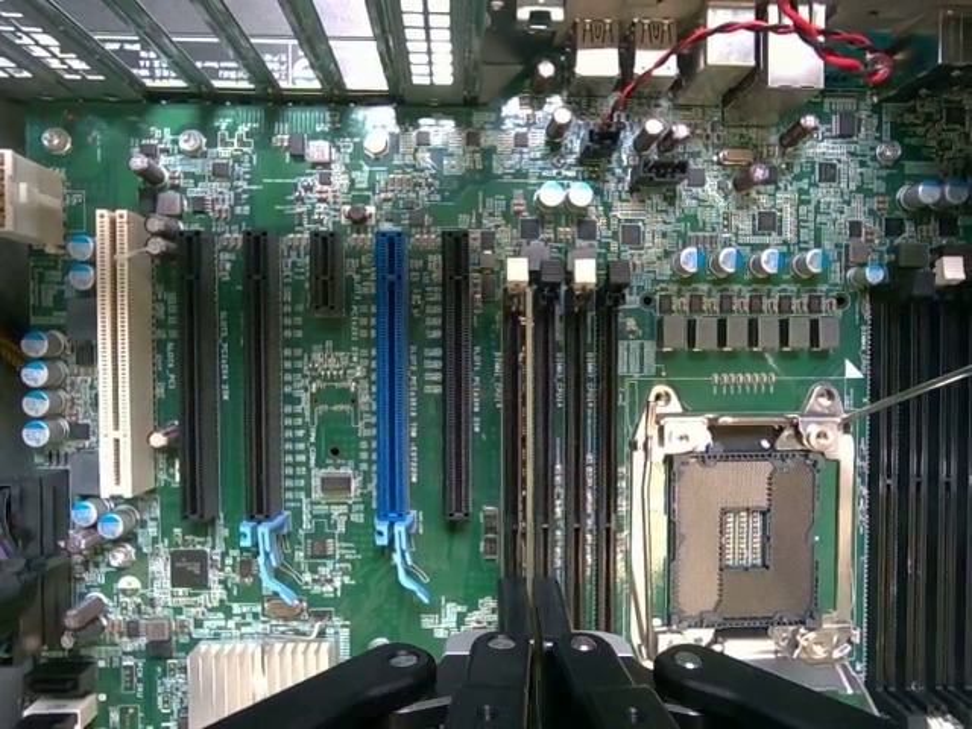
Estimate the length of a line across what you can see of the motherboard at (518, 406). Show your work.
Actual size: about 27.7 cm
Edge pixels: (29, 419), (868, 397)
Size in the image = sqrt((868 - 29)^2 + (419 - 397)^2) = 839 px
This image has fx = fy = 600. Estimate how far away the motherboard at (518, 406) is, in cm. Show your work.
Depth = focal length * actual size / size in the image = 600 * 27.7 / 839 = 19.8 cm
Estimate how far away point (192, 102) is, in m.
0.192
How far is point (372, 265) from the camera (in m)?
0.195
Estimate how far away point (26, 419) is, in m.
0.188
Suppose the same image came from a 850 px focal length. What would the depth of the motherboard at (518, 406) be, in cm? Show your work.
Depth = focal length * actual size / size in the image = 850 * 27.7 / 839 = 28.1 cm
